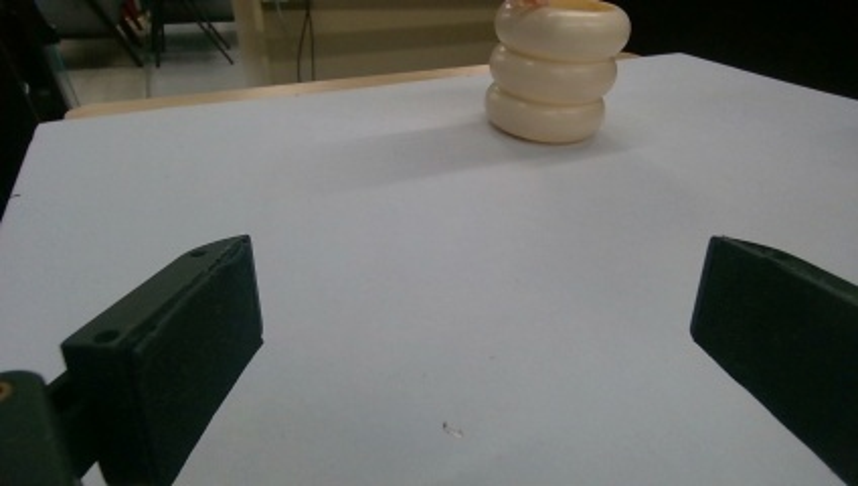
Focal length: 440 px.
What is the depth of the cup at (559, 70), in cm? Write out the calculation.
True span ≈ 9.8 cm
Edges: (490, 60), (614, 78)
Span in pixels = √((614 - 490)² + (78 - 60)²) = 125 px
Depth = focal length × true span / span in pixels = 440 × 9.8 / 125 = 34.5 cm
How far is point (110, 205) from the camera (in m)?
0.263
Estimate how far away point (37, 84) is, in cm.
112.4
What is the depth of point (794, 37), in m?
1.040
